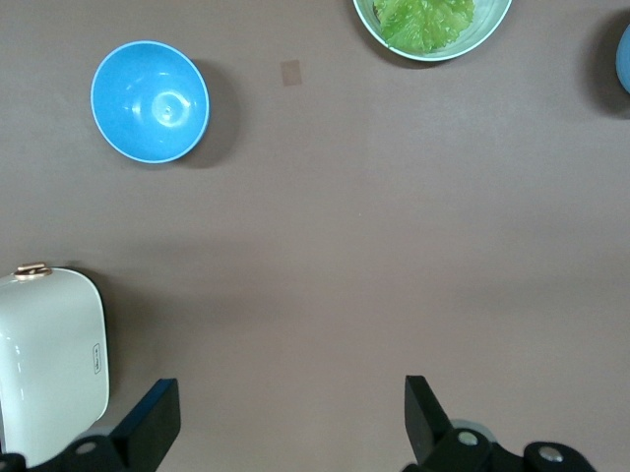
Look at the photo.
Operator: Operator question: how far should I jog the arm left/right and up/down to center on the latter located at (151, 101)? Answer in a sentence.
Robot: The end effector points straight at the latter located at (151, 101) after shifting 202 millimeters left and 210 millimeters up.
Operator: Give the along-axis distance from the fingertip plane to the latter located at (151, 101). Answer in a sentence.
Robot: The gripper's remaining advance to be level with the latter located at (151, 101) is 336 millimeters.
